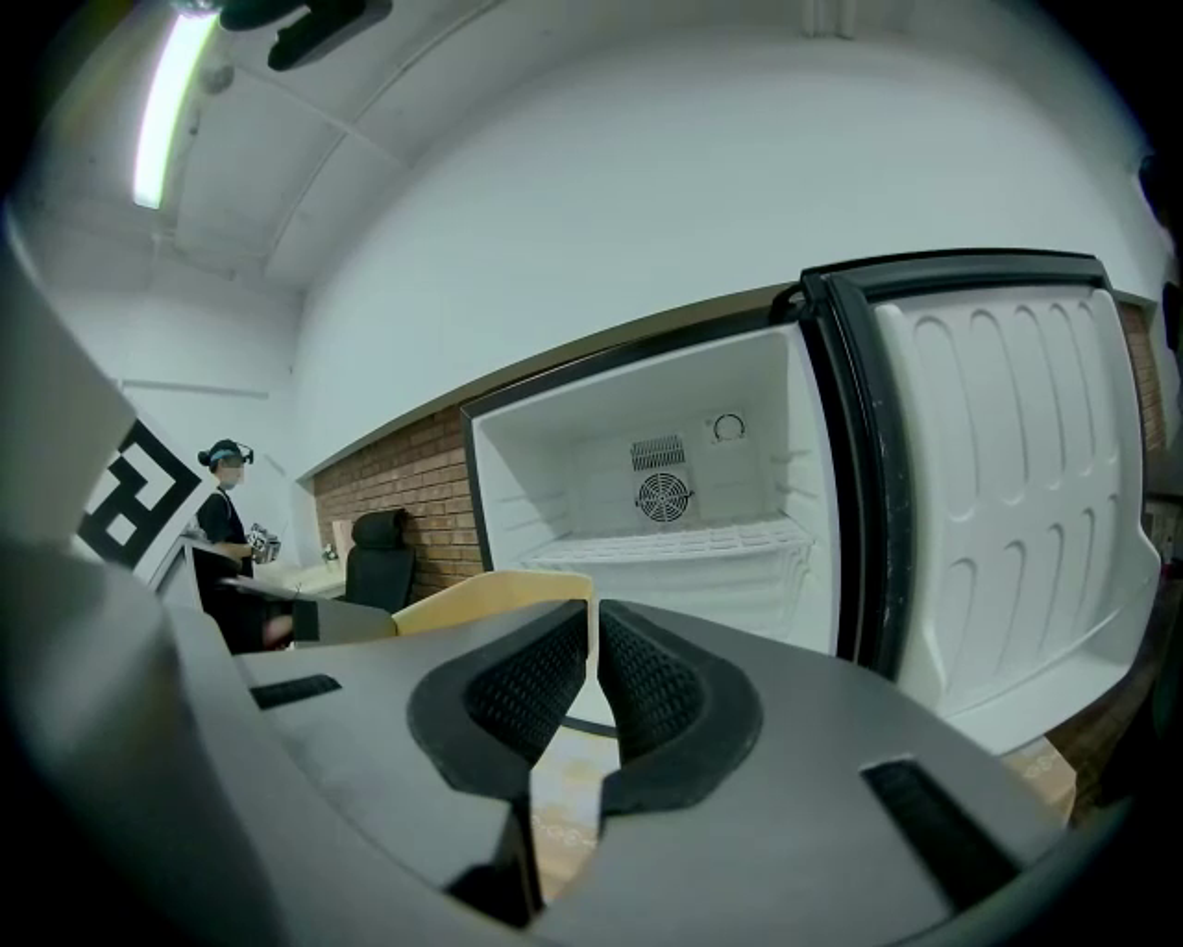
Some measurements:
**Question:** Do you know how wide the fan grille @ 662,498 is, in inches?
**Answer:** 3.3 inches

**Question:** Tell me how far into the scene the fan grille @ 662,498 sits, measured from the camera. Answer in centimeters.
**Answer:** 45.6 centimeters

